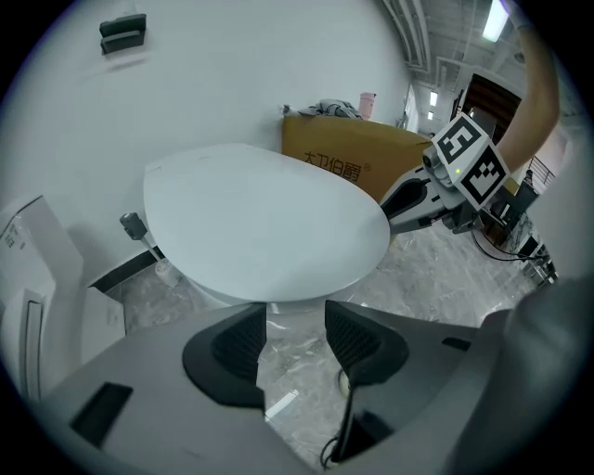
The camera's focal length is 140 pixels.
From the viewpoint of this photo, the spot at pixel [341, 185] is 0.207m away.
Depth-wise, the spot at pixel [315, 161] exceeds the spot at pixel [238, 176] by 0.527m.
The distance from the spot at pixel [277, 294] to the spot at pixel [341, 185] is 0.187m.
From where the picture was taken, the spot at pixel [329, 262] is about 0.111m away.
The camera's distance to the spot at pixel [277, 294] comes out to 0.093m.
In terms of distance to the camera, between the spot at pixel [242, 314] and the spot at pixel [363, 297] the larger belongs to the spot at pixel [363, 297].
